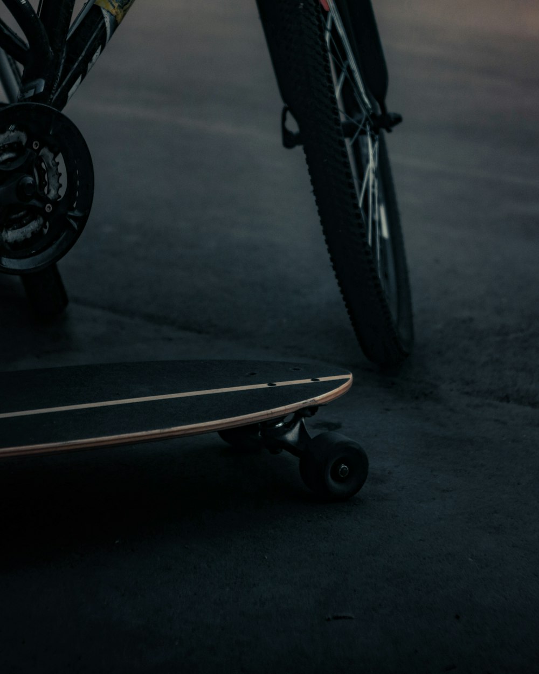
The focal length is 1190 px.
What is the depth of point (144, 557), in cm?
114.9
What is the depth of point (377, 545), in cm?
119.0
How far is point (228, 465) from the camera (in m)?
1.338
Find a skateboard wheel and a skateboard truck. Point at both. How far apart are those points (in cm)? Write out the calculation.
Skateboard wheel: pixel (333, 466), depth ≈ 124.5 cm
Skateboard truck: pixel (313, 453), depth ≈ 124.0 cm
Difference across the image ≈ 2.6 cm
Depth difference = 124.5 - 124.0 = 0.5 cm
Straight-line distance = √(difference across the image² + depth difference²) = √(2.6² + 0.5²) = 2.6 cm
